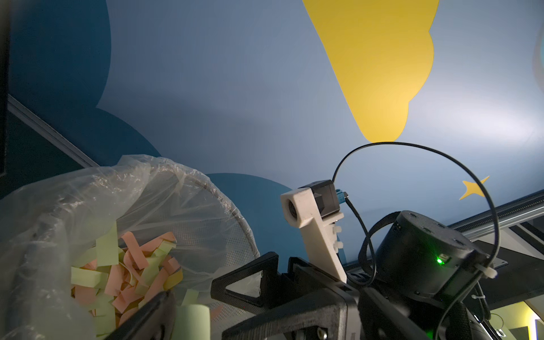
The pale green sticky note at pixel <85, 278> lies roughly 11.4 inches from the fingertips.
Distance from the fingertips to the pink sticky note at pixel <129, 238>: 11.8 inches.
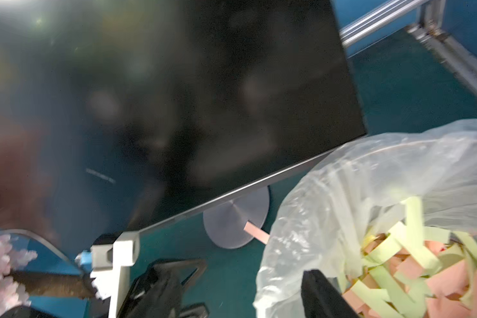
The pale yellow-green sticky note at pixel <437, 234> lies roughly 11.8 inches from the fingertips.
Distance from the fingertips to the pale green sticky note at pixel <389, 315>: 10.6 inches.
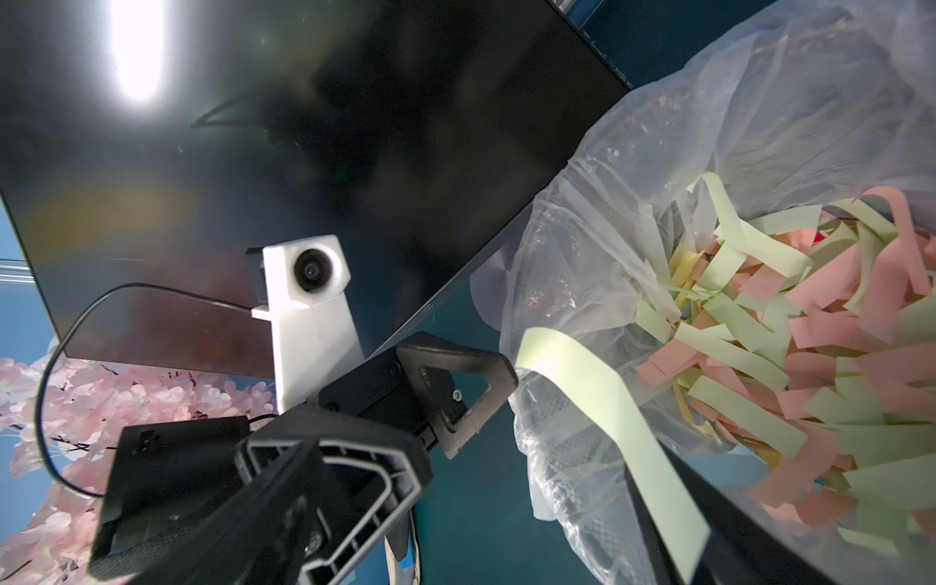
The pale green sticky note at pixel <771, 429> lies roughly 10.5 inches from the fingertips.
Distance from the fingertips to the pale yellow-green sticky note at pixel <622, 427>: 1.7 inches.
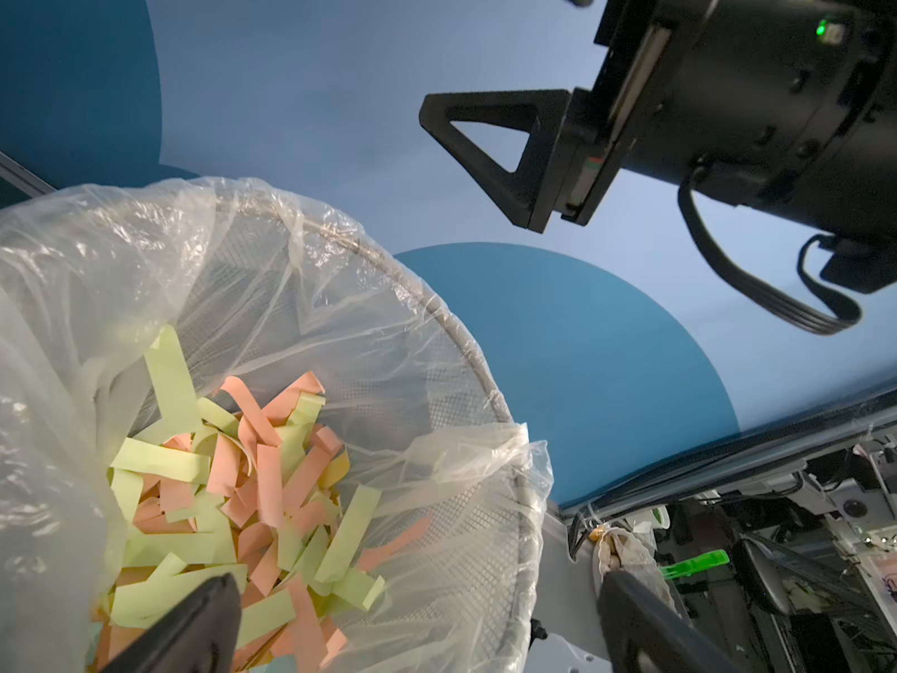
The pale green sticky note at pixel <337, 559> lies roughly 8.3 inches from the fingertips.
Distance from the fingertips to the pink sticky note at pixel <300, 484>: 9.1 inches.
